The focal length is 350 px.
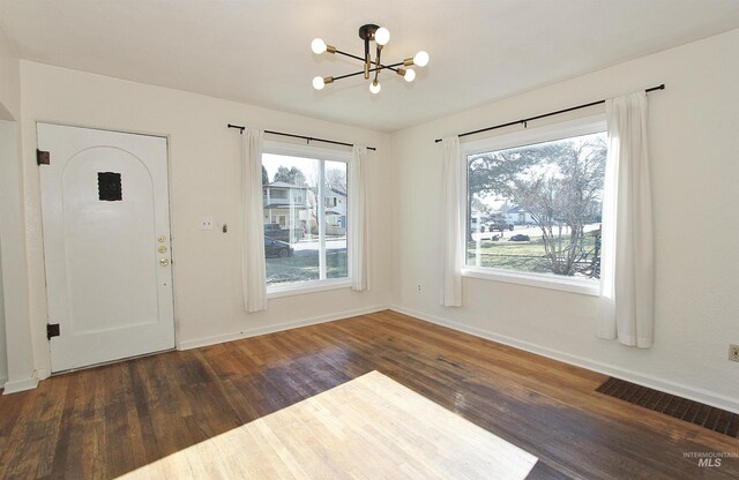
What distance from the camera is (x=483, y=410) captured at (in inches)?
96.9

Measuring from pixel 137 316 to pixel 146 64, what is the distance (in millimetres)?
2304

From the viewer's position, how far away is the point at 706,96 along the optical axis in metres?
2.53

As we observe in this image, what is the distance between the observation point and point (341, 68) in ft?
9.82

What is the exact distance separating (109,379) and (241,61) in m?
2.90

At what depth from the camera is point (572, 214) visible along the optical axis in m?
3.36

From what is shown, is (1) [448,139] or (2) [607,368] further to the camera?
(1) [448,139]

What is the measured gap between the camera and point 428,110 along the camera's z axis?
4105 mm

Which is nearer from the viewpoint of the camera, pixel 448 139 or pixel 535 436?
pixel 535 436

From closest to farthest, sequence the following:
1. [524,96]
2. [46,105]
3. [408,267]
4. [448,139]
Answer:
[46,105] → [524,96] → [448,139] → [408,267]

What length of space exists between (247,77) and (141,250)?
194cm

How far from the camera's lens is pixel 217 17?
7.38 feet

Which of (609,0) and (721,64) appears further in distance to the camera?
(721,64)

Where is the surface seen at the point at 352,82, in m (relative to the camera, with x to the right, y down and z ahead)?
(-0.16, -1.49, 3.28)

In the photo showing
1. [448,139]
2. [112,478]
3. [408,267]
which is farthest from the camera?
[408,267]

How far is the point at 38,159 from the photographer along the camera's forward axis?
2.91 meters

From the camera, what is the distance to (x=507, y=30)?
94.4 inches

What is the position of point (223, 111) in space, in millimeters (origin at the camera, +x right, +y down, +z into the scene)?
(-1580, -1392, 3756)

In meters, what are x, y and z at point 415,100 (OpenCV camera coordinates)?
(0.50, -1.51, 3.77)

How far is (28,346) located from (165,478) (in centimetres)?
195

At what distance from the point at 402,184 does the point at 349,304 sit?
6.22ft

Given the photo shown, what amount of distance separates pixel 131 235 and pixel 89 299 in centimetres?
66

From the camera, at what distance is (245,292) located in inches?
154
